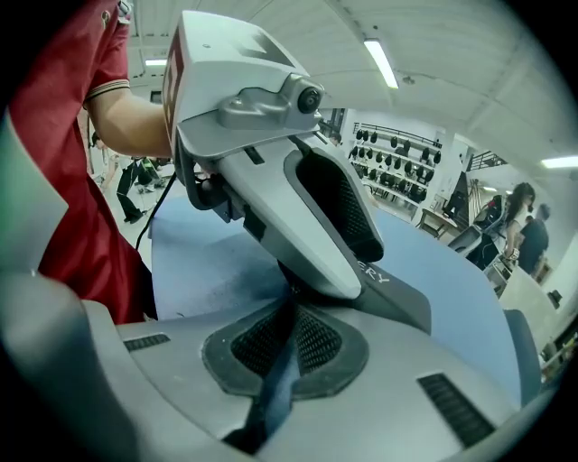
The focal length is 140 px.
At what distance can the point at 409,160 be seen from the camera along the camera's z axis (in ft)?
7.22

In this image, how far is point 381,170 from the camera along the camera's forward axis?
2755 mm

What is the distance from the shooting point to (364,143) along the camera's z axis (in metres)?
2.79

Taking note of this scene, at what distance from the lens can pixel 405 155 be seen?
2242mm

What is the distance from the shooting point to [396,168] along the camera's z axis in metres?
2.51

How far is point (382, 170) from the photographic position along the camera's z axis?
2.75 m
